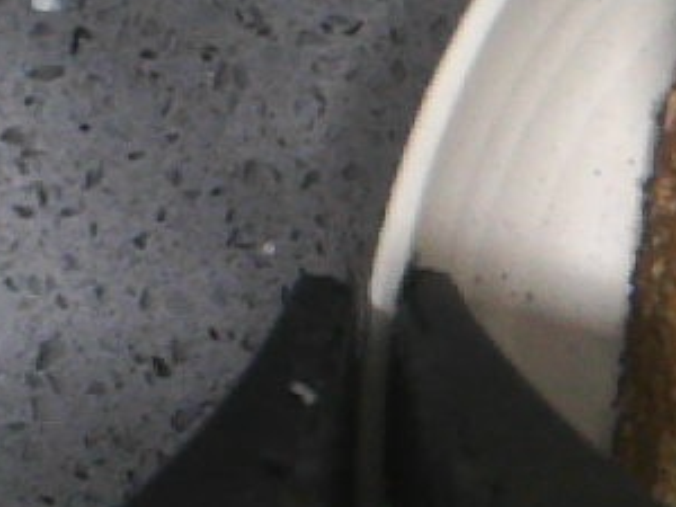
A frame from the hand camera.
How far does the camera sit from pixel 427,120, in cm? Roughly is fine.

Roughly 12 centimeters

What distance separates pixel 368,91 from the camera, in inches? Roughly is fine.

Roughly 6 inches

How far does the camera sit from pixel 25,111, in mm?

Roughly 132 millimeters

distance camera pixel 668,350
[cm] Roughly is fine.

Roughly 14 centimeters

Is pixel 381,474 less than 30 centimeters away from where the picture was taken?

Yep

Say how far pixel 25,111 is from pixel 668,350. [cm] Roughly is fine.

Roughly 8 centimeters

